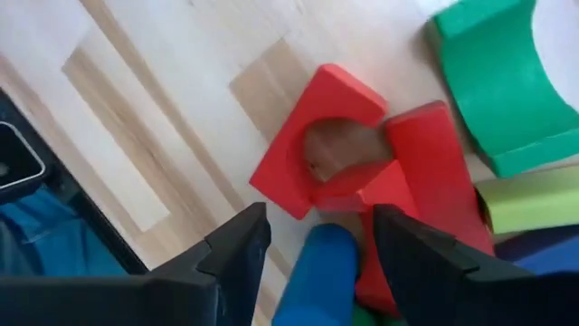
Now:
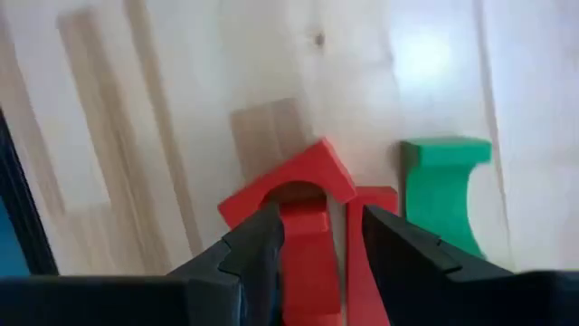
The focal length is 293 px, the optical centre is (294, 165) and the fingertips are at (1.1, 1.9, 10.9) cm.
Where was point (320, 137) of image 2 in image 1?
[321, 65]
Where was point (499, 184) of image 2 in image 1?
out of view
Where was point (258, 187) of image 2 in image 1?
[275, 145]
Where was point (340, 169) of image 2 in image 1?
[357, 89]
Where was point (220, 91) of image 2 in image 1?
[211, 67]
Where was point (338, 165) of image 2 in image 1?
[354, 85]
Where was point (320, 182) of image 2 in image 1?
[337, 113]
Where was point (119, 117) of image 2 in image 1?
[140, 129]
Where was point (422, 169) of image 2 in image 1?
[453, 42]
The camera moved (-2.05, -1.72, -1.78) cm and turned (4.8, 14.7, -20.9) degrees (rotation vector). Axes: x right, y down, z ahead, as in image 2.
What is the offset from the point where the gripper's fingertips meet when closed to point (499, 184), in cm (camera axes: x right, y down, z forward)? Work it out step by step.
Same point in image 1: out of view, so can't triangulate
Depth by eye ≈ 14.6 cm
Right of the camera ≈ 10.4 cm
Down from the camera ≈ 1.0 cm
From the fingertips = (right, down, depth) − fingertips = (10.4, 1.0, 14.6) − (1.1, 1.9, 10.9) = (9.3, -0.9, 3.7) cm
Between the fingers? no
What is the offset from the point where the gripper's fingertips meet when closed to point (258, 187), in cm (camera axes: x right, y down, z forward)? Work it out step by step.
Same point in image 1: (275, 145)
Lens distortion: small
With the camera's turn undone = (275, 145) rotated by (-4.8, -14.7, 20.9) degrees = (203, 149)
Parallax in x = 203 − 258 = -55 px
Pixels from centre = 203 − 294 = -91 px
Depth = (focal length × move right − pixels from centre × move ahead) / parallax = (293 × (-2.05) − (-91) × (-1.78)) / (-55) = (-600.65 − 161.98) / (-55) = -762.63 / (-55) = 13.9 cm
Right of the camera = (x − centre x) × depth / focal length = (258 − 294) × 13.9 / 293 = -1.7 cm
Down from the camera = (y − centre y) × depth / focal length = (187 − 165) × 13.9 / 293 = 1.0 cm
From the fingertips = (right, down, depth) − fingertips = (-1.7, 1.0, 13.9) − (1.1, 1.9, 10.9) = (-2.8, -0.9, 3.0) cm
Between the fingers? no
